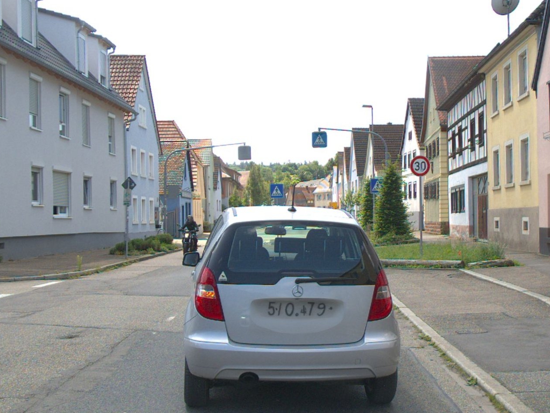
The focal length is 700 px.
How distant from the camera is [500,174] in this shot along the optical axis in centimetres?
2764

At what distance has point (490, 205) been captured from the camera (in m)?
29.7

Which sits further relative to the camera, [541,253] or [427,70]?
[427,70]

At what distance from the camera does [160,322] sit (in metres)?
10.3

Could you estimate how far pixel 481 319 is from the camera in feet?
32.9

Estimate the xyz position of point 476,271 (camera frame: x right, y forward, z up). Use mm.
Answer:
(4938, 17011, -1519)

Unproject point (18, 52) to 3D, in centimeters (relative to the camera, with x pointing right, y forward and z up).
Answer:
(-806, 2247, 461)

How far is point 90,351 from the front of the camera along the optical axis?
26.3ft

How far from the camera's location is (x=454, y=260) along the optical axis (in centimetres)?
1898

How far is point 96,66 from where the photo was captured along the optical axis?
32798 millimetres

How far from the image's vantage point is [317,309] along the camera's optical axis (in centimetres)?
534

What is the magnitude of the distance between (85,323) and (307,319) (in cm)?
570

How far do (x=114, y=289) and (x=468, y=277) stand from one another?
825 centimetres

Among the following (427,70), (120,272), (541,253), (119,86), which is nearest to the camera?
(120,272)

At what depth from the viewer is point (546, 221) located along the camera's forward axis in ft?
69.7

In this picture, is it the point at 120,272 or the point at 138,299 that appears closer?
the point at 138,299

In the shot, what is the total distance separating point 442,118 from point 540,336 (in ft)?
120

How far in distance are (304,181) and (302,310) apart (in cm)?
3387

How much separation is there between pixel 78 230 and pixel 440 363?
23648 millimetres

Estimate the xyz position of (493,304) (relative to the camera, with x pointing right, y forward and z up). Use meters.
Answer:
(3.64, 11.58, -1.56)

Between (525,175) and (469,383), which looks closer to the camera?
(469,383)

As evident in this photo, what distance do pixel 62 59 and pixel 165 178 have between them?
15.2 m

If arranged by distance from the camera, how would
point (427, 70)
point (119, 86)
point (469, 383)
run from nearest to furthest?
point (469, 383) → point (119, 86) → point (427, 70)
